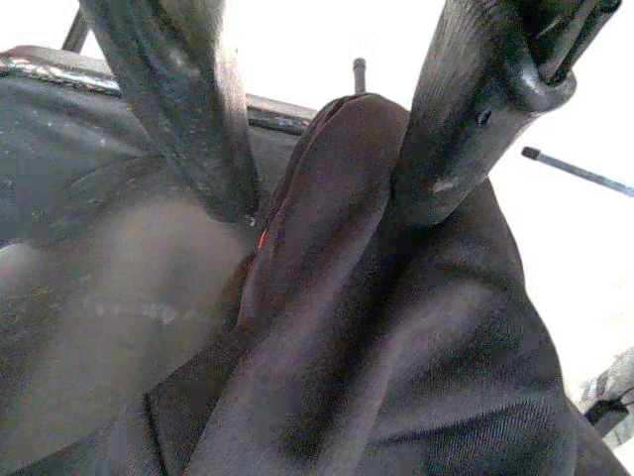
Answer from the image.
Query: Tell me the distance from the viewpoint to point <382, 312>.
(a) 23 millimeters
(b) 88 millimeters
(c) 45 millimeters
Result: b
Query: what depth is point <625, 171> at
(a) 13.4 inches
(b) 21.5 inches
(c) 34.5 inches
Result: c
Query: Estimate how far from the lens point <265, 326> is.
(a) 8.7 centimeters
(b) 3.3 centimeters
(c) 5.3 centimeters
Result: a
